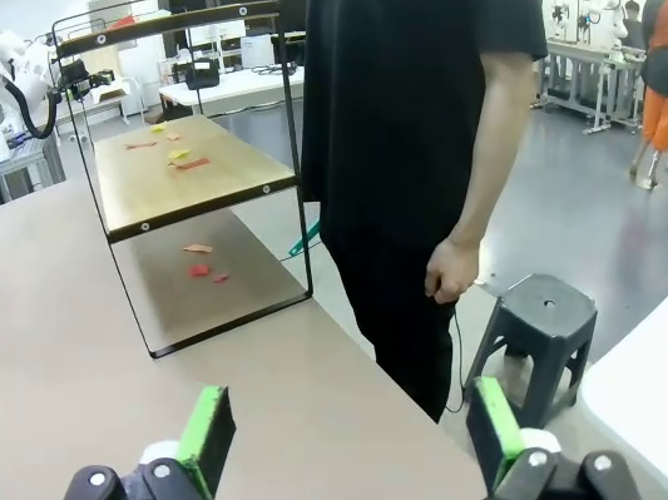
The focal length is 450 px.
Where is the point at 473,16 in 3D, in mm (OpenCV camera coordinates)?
(171, -286, 484)

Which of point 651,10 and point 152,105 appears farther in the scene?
point 152,105

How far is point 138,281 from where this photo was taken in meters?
0.613

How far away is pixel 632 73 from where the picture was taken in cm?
355.4

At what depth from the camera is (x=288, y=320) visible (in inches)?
20.53

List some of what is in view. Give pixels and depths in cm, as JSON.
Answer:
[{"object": "dark stool", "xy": [545, 308], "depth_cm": 112.2}]

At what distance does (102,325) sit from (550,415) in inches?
49.21

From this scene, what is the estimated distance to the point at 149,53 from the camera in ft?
17.184

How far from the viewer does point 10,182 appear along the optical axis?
2.050m

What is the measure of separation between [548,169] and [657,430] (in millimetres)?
2963

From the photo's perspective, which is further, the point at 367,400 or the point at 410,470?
the point at 367,400

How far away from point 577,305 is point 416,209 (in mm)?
764

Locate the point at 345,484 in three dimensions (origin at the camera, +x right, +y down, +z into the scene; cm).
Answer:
(1.0, 19.2, 33.6)

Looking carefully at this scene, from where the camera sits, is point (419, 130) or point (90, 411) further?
point (419, 130)

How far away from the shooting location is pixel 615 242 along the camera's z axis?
2.102m

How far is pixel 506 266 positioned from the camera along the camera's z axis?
200.5 cm

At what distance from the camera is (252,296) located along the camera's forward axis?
565 mm

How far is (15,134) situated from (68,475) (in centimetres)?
275.0
